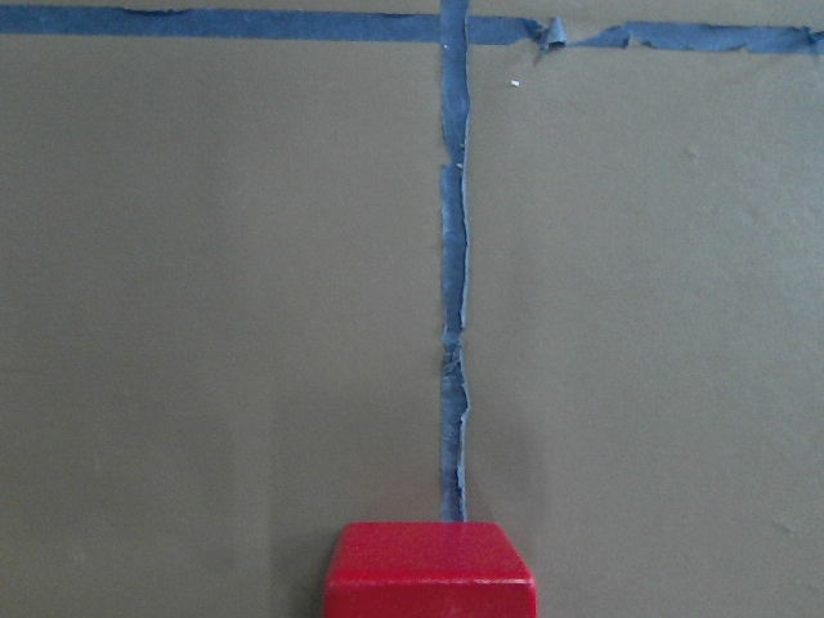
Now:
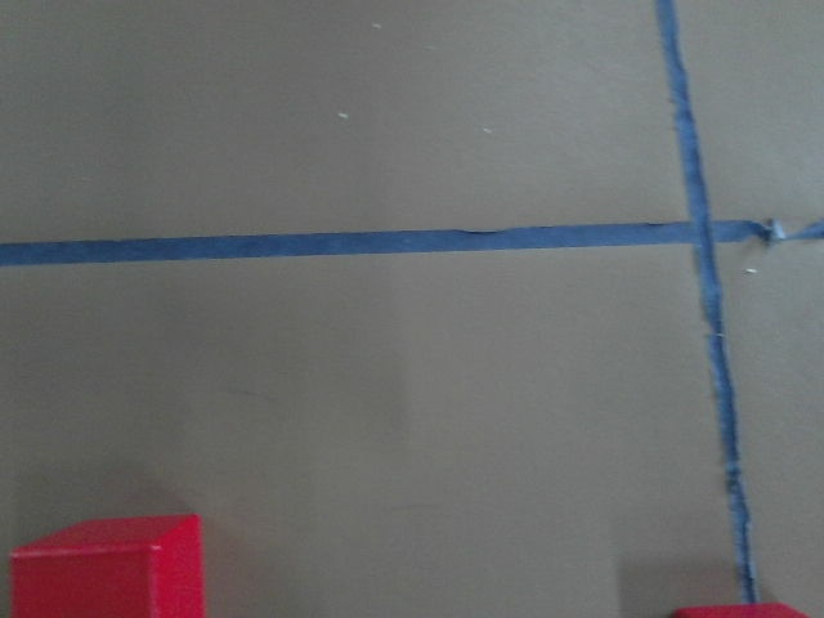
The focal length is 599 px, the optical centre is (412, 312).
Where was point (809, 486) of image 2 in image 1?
[558, 374]
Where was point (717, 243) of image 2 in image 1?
[474, 46]
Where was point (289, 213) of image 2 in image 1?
out of view
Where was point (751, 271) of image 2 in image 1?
[515, 83]
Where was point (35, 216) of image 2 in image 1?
out of view
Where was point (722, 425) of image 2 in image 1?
[447, 285]
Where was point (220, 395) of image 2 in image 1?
out of view
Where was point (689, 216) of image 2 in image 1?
[440, 7]
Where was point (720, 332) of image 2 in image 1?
[460, 162]
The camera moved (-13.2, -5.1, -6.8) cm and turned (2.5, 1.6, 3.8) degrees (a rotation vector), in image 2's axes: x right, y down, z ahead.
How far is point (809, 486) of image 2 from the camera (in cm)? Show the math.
Same point in image 1: (558, 374)
Lens distortion: small
With the camera's turn undone = (558, 374) rotated by (-2.5, -1.6, -3.8) degrees = (546, 391)
Parallax in x = 546 - 809 = -263 px
Pixels from centre = 546 - 412 = 134 px
Depth = (focal length * move right - pixels from centre * move ahead) / parallax = (599 * (-13.2) - 134 * (-6.8)) / (-263) = (-7906.8 - (-911.2)) / (-263) = -6995.6 / (-263) = 26.6 cm
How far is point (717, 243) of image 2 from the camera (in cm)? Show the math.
Same point in image 1: (474, 46)
Lens distortion: small
With the camera's turn undone = (474, 46) rotated by (-2.5, -1.6, -3.8) degrees = (440, 74)
Parallax in x = 440 - 717 = -277 px
Pixels from centre = 440 - 412 = 28 px
Depth = (focal length * move right - pixels from centre * move ahead) / parallax = (599 * (-13.2) - 28 * (-6.8)) / (-277) = (-7906.8 - (-190.4)) / (-277) = -7716.4 / (-277) = 27.9 cm
